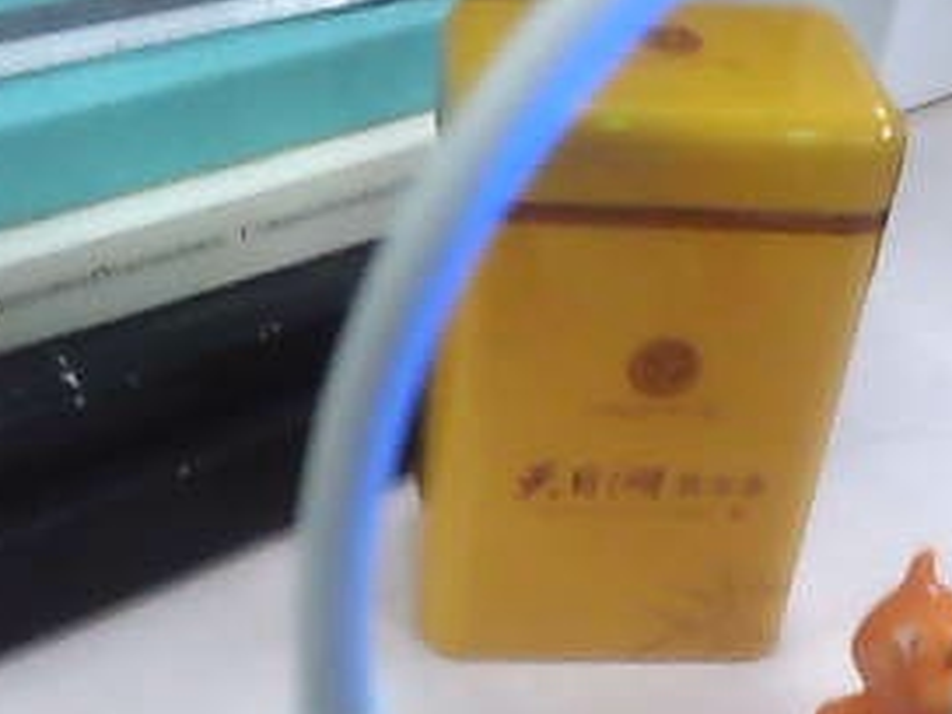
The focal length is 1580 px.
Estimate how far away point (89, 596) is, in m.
0.35
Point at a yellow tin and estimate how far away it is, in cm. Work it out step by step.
Position in the image: (631, 397)
Edge pixels: (565, 654), (738, 5)
Span in the image = √((738 - 565)² + (654 - 5)²) = 672 px
Real span ≈ 14.3 cm
Depth = focal length × real span / span in the image = 1580 × 14.3 / 672 = 33.6 cm
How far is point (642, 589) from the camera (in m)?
0.34
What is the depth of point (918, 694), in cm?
23.7
